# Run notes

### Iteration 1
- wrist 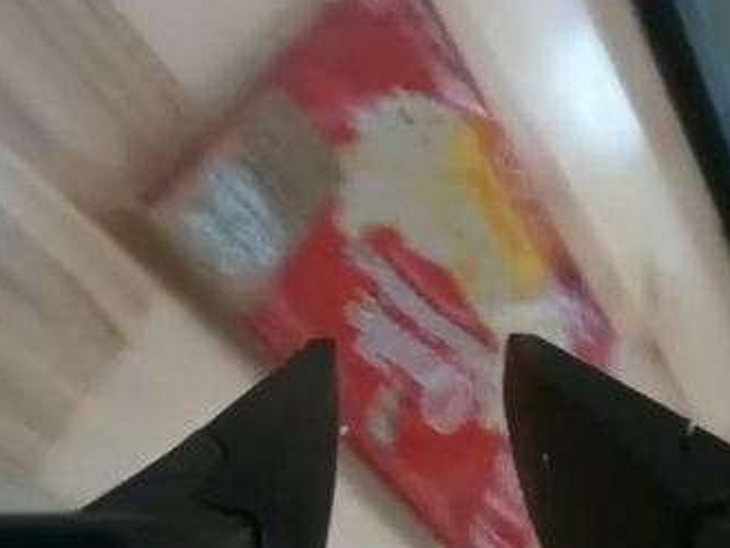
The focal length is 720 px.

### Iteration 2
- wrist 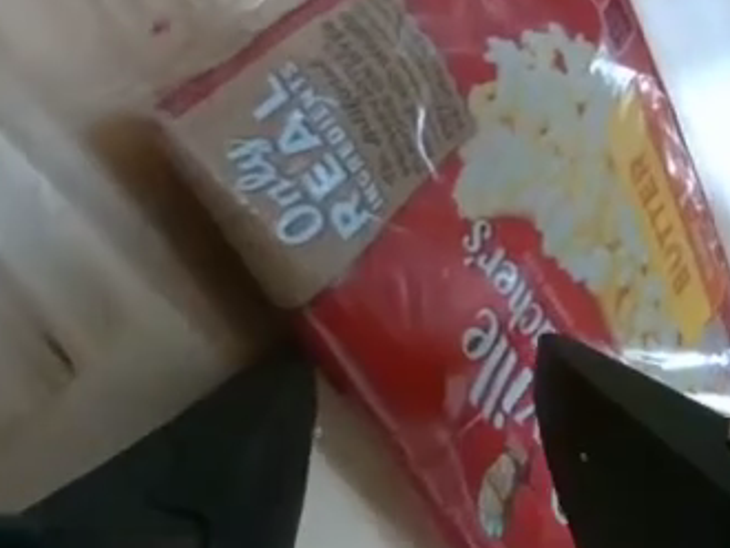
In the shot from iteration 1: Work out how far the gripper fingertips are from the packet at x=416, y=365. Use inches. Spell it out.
four inches

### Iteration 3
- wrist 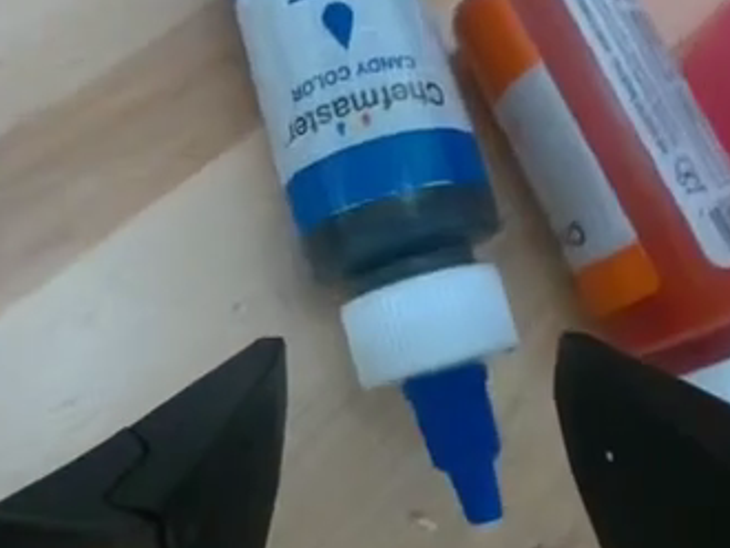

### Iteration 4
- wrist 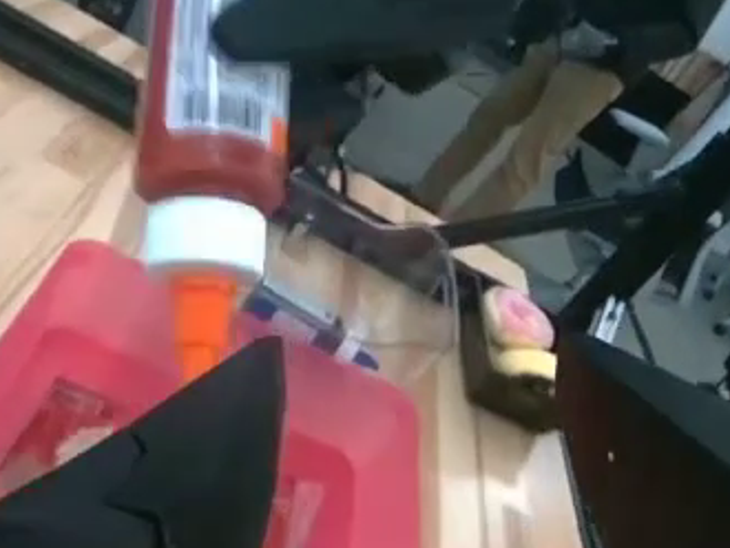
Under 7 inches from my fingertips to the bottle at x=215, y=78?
yes
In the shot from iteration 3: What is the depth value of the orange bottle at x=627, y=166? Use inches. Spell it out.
five inches
